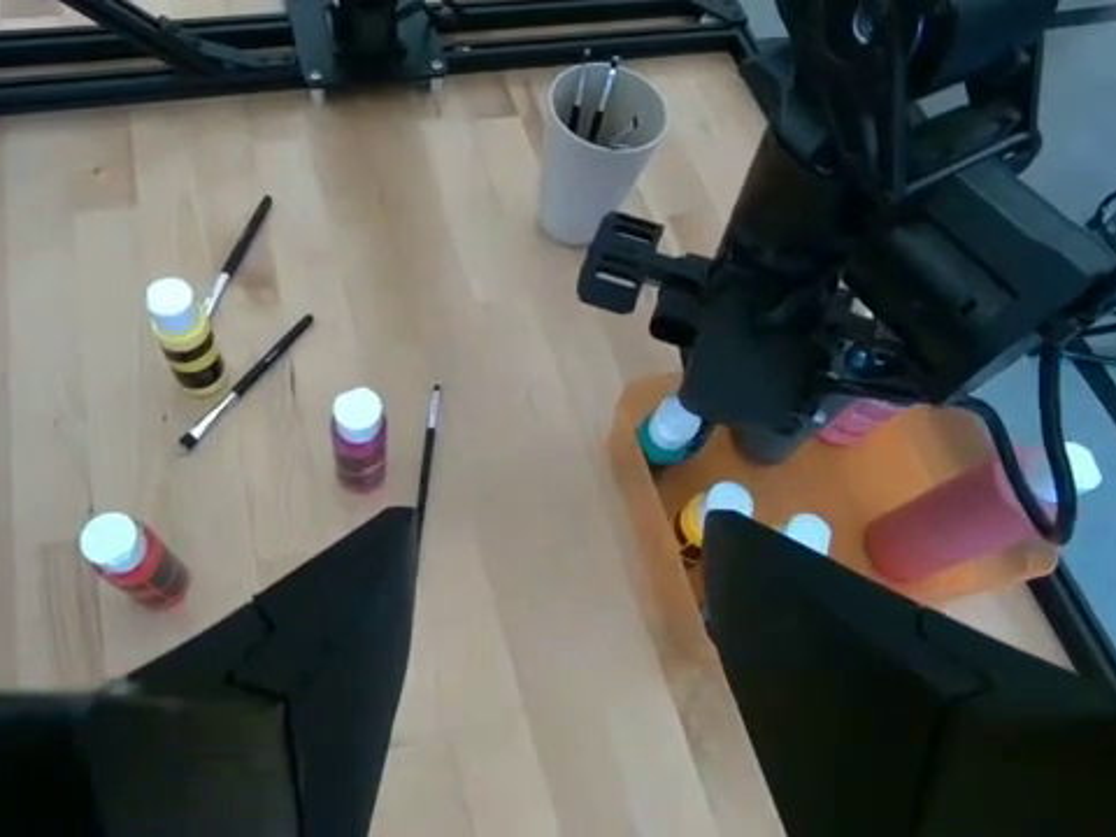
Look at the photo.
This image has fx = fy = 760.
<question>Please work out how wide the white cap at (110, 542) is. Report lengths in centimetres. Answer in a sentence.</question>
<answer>A gripper closing on the white cap at (110, 542) needs an opening of about 3.3 centimeters.</answer>
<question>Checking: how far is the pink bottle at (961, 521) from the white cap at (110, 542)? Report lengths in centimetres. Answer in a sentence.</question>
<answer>Measured point to point, the pink bottle at (961, 521) and the white cap at (110, 542) are 47.9 centimeters apart.</answer>
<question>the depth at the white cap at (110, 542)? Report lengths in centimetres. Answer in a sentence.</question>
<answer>Seen from the camera, the white cap at (110, 542) lies at a depth of 37.7 centimeters.</answer>
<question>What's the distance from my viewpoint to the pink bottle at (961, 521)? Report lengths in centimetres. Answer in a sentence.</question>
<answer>From the lens, the pink bottle at (961, 521) is about 45.1 centimeters away.</answer>
